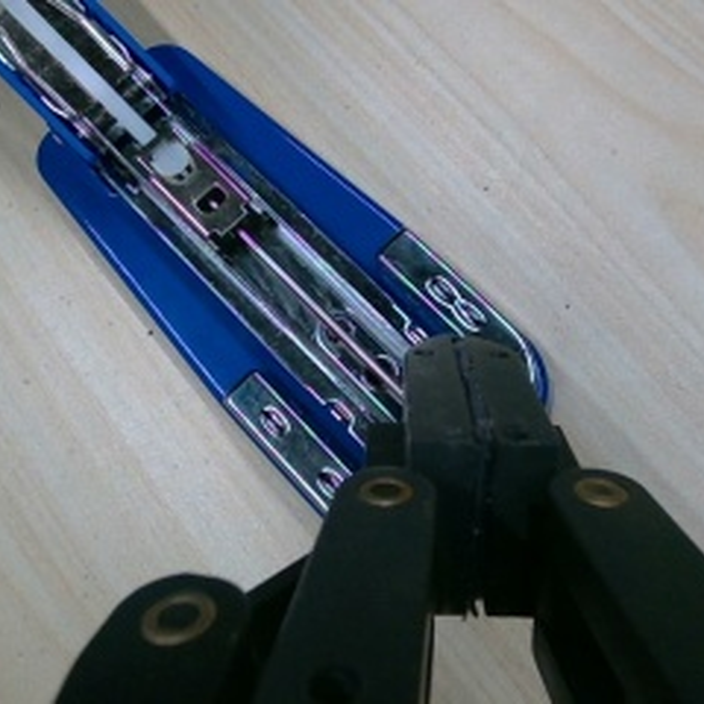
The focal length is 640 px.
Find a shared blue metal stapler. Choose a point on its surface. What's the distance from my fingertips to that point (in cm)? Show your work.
Where the fingertips would meet: pixel (451, 388), depth ≈ 11.2 cm
Shared blue metal stapler: pixel (291, 288), depth ≈ 13.8 cm
Ahead = object depth - fingertip depth = 13.8 - 11.2 = 2.6 cm
Right of the fingertips ≈ -3.2 cm
Down from the fingertips ≈ -2.0 cm
Total distance = √(ahead² + right² + down²) = √(2.6² + (-3.2)² + (-2.0)²) = 4.6 cm
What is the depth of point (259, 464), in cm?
14.4
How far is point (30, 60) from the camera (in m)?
0.14
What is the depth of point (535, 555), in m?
0.08
